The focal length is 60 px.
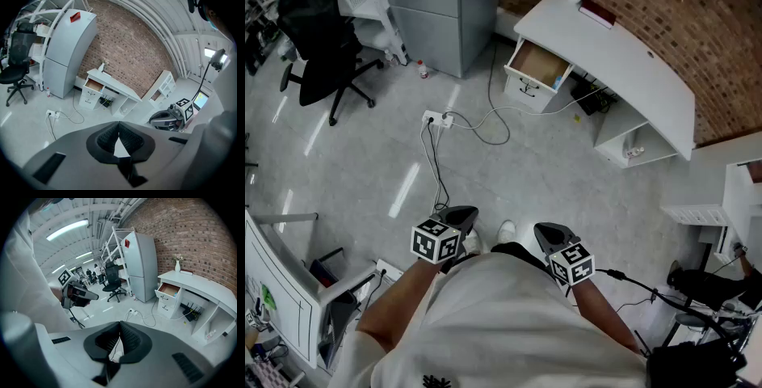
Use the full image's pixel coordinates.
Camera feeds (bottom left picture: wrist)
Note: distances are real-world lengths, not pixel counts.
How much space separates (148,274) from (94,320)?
174.5cm

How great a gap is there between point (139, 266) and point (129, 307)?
1.02 metres

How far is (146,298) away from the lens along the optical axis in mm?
1371

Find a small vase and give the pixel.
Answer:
[178,266]

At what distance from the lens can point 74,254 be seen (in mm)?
2945

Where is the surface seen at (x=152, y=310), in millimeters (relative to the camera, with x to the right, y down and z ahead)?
(761, 390, 1170)

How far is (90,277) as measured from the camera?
4.64 metres

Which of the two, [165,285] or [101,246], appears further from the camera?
[101,246]

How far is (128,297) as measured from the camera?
1.86m

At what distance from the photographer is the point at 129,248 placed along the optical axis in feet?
3.29

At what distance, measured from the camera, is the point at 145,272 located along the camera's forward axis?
1060 millimetres

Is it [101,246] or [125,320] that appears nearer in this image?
[125,320]

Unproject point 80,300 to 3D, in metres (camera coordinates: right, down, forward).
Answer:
(-0.189, 0.035, 0.242)

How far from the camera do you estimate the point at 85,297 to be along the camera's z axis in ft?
0.74

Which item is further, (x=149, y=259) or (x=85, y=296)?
(x=149, y=259)

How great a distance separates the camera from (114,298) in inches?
79.57

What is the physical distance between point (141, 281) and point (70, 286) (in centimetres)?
120.9

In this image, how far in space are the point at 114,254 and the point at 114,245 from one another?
0.57 m
